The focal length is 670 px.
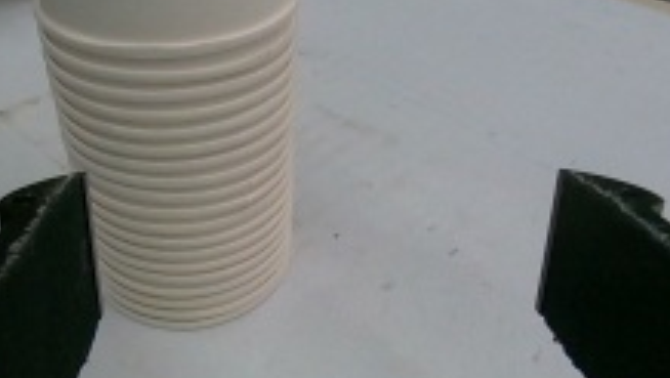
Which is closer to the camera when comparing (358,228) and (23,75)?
(358,228)

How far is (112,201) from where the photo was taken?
0.616ft

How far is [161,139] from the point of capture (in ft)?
0.565

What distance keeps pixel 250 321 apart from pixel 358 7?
0.266 metres

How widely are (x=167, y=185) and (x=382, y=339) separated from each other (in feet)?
0.289

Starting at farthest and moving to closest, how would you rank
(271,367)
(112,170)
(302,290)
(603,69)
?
(603,69) → (302,290) → (271,367) → (112,170)

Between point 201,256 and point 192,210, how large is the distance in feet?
0.060

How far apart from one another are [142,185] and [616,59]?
0.990ft

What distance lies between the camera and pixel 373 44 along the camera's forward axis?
391 millimetres

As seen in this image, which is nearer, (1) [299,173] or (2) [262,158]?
(2) [262,158]

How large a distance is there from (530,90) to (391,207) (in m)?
0.126

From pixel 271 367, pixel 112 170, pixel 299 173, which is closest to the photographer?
pixel 112 170

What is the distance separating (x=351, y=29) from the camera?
405 mm

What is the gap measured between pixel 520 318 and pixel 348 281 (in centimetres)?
6.0

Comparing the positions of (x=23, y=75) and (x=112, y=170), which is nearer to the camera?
(x=112, y=170)

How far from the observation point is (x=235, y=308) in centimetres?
21.8

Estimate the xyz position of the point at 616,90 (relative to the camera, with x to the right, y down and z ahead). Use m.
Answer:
(0.142, -0.049, 0.362)

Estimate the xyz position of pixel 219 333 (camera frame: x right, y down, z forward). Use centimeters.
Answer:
(-3.8, 4.8, 21.6)

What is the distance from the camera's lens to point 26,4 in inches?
16.30

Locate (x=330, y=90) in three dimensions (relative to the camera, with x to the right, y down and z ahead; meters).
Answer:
(-0.003, -0.049, 0.347)

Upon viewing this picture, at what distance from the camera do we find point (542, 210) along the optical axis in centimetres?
28.0

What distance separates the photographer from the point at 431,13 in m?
0.428

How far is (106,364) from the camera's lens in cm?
20.2
